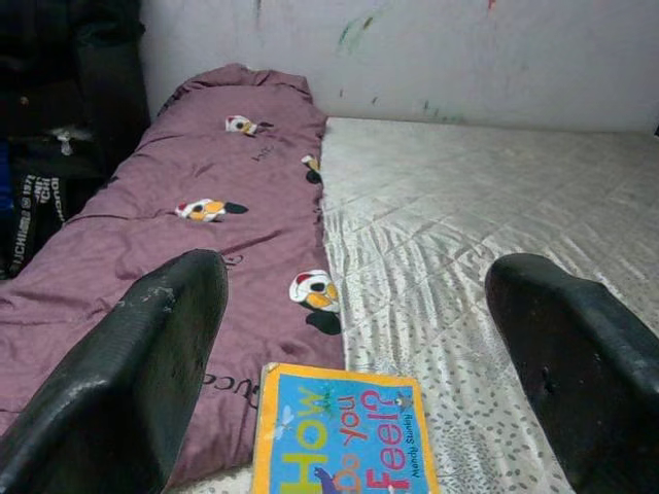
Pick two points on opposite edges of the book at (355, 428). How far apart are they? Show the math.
Actual size ≈ 18.4 cm
Endpoints: (257, 428), (425, 428)
Size in the image = 425 - 257 = 168 px
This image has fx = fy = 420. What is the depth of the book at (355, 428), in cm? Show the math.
Depth = focal length · actual size / size in the image = 420 · 18.4 / 168 = 46.0 cm
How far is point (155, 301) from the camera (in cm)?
7.0
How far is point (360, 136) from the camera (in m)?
1.321
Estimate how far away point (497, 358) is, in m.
0.574
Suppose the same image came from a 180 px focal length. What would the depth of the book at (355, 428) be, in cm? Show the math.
Depth = focal length · actual size / size in the image = 180 · 18.4 / 168 = 19.7 cm
